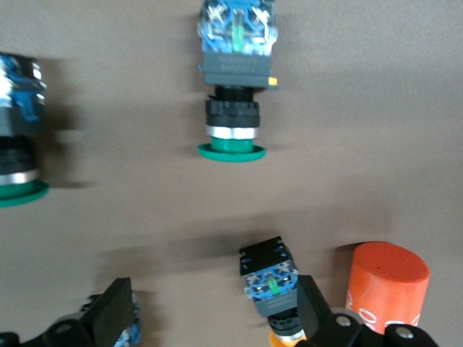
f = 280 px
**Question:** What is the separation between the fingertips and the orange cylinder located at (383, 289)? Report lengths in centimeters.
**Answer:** 10.4

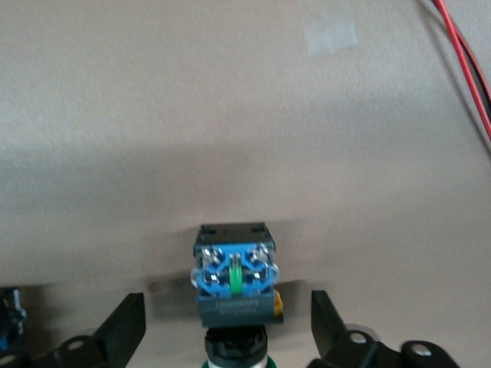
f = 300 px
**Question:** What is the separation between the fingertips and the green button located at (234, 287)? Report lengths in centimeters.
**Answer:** 4.2

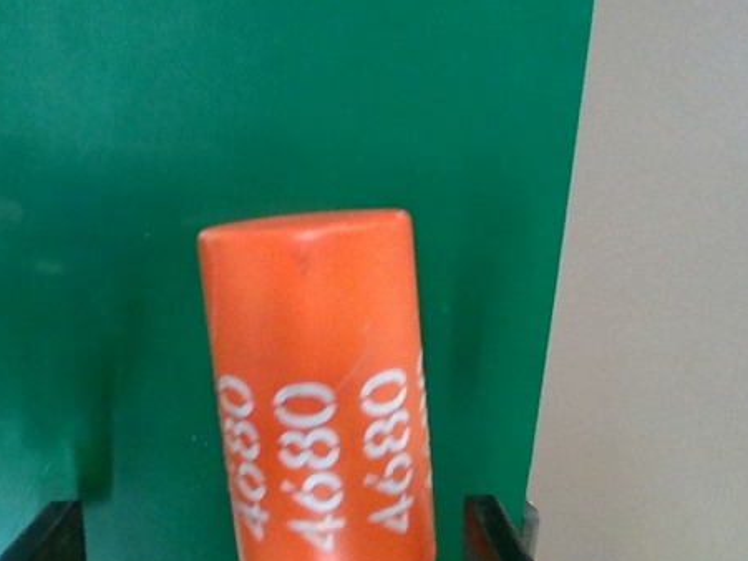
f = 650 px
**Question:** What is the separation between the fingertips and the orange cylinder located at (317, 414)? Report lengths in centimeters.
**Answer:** 5.9

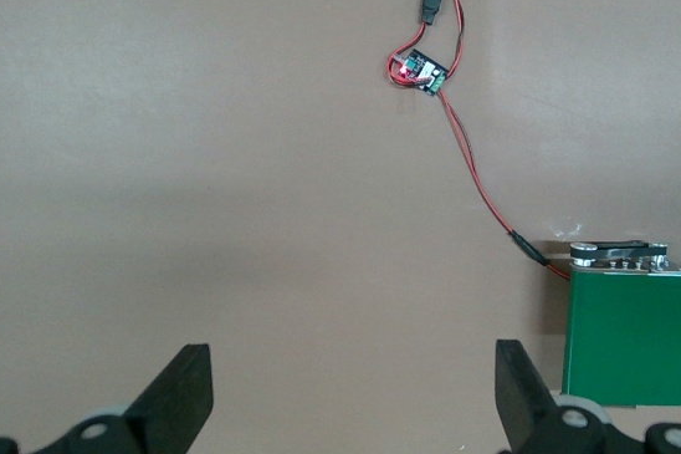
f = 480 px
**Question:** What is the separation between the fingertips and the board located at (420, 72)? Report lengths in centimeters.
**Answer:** 43.0

